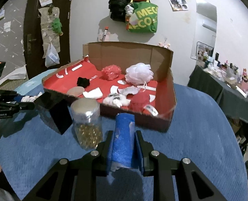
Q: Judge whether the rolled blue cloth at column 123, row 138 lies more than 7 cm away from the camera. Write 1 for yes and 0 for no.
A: 1
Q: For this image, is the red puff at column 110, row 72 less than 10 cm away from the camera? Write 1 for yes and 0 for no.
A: 0
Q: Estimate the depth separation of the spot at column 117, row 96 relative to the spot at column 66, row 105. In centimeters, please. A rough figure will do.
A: 9 cm
